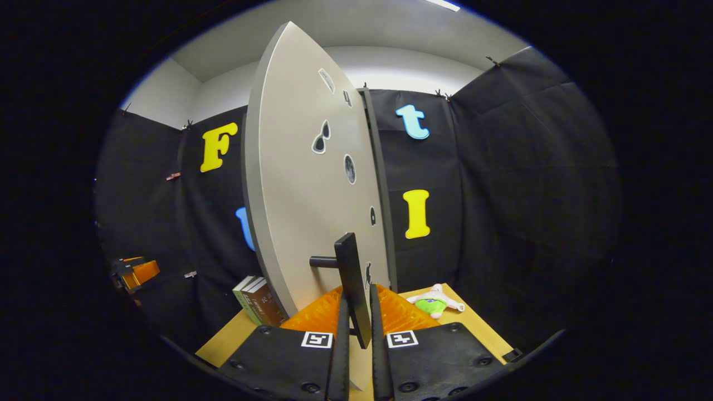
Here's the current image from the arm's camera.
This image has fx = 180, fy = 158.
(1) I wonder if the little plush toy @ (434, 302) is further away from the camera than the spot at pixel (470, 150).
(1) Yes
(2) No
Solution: (2) No
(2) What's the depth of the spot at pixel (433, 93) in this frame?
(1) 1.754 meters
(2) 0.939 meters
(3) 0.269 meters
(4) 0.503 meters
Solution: (2) 0.939 meters
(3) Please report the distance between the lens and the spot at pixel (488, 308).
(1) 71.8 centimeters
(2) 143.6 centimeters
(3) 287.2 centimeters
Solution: (1) 71.8 centimeters
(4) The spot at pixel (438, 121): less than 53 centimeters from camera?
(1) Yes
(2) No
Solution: (2) No
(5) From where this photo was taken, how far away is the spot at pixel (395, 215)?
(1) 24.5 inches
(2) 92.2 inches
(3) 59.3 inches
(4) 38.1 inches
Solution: (4) 38.1 inches
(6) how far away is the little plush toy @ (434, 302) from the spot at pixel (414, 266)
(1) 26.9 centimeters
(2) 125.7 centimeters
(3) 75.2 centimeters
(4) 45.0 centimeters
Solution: (4) 45.0 centimeters
